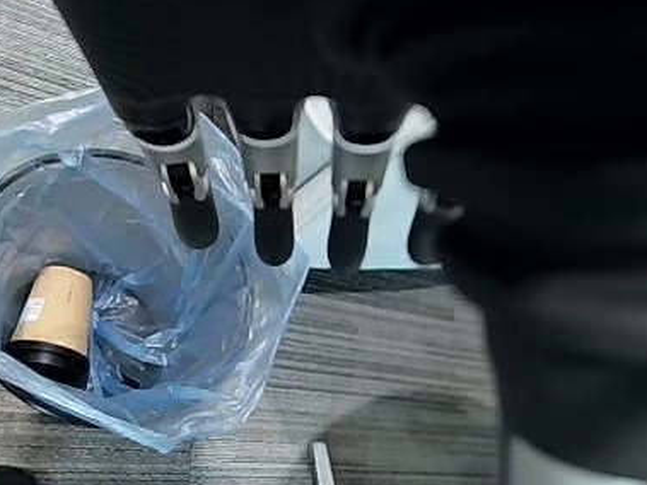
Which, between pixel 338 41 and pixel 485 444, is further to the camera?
pixel 485 444

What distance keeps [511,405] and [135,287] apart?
539 millimetres

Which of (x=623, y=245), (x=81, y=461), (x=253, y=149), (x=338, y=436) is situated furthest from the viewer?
(x=338, y=436)

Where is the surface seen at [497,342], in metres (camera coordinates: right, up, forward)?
(0.021, -0.012, 0.063)

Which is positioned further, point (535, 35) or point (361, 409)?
point (361, 409)

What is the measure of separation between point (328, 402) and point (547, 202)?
686 mm

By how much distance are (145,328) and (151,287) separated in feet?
0.14

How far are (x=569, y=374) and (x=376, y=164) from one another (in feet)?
0.28

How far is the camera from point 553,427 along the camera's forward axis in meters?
0.06

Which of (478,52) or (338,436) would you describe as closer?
(478,52)

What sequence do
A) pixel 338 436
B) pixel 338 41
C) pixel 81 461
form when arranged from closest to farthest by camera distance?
pixel 338 41
pixel 81 461
pixel 338 436

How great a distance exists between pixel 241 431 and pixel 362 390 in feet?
0.60

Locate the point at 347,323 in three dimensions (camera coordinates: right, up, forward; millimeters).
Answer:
(34, -116, 754)

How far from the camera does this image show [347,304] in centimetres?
76.4

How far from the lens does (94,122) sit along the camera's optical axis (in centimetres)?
41.4

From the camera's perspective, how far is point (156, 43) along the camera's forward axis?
8.1cm

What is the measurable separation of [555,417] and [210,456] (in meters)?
0.63

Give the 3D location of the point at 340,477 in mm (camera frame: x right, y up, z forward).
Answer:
(22, -315, 678)

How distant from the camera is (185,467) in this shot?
0.60 meters

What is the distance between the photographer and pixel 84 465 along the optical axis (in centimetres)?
56.7

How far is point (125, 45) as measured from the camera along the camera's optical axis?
0.269 feet

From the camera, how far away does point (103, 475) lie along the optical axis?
571 millimetres

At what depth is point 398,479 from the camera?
2.356ft
